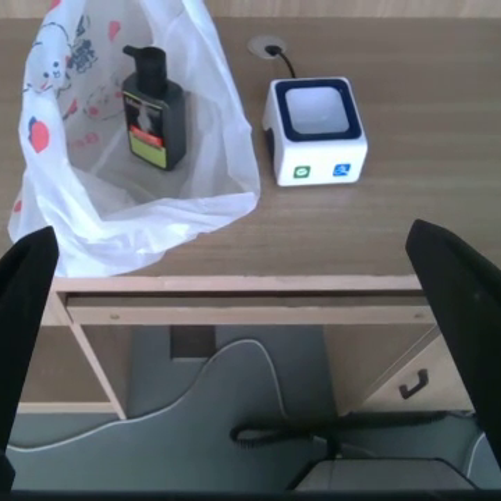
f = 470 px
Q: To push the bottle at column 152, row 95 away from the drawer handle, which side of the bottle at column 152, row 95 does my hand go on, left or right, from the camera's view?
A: right
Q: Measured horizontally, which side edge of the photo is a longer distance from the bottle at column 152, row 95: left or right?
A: right
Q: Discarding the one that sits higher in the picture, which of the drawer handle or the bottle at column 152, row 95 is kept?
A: the drawer handle
